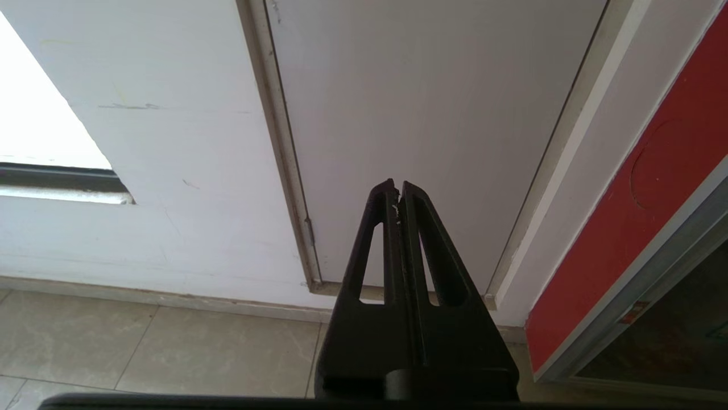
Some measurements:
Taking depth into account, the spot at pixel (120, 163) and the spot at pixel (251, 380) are 28.3 inches apart.
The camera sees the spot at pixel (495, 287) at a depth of 40.6 inches.
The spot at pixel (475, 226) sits 34.2 inches from the camera.
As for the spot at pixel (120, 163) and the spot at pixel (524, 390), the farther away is the spot at pixel (524, 390).
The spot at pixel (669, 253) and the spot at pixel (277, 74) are 26.6 inches apart.
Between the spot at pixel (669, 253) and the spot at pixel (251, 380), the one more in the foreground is the spot at pixel (669, 253).
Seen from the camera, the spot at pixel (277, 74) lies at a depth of 25.3 inches.
